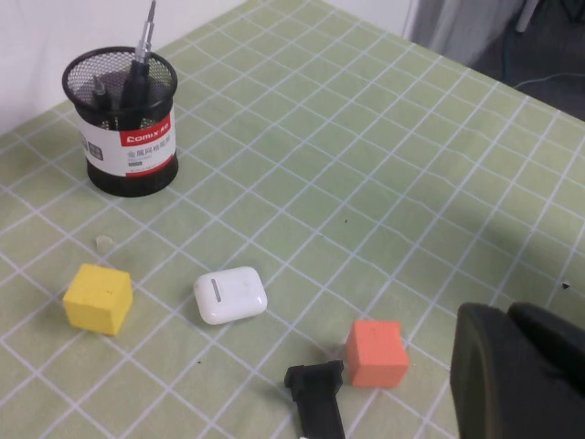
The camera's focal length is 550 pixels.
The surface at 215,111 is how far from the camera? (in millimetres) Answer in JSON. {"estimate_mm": 625}
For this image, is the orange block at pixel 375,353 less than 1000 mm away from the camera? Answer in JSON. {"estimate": true}
